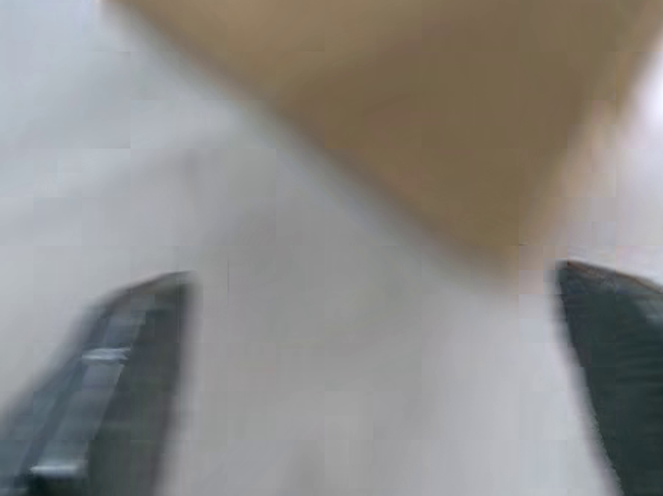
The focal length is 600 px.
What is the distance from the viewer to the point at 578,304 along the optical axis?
98mm

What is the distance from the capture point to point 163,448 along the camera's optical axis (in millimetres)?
81

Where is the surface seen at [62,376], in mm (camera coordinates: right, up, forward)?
(-30, -15, 67)

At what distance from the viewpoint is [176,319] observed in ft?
0.298

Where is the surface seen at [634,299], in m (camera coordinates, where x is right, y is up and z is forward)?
(0.040, -0.007, 0.080)

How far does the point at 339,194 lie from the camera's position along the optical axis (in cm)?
20.0

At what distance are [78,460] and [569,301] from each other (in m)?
0.078

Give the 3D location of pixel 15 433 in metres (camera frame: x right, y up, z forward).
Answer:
(-0.033, -0.019, 0.061)

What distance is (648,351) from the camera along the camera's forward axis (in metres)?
0.076

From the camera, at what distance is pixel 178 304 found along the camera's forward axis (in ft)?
0.304

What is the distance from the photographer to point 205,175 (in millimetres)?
200

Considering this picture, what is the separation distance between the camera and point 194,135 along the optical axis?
21.2 centimetres

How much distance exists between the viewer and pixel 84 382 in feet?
0.217
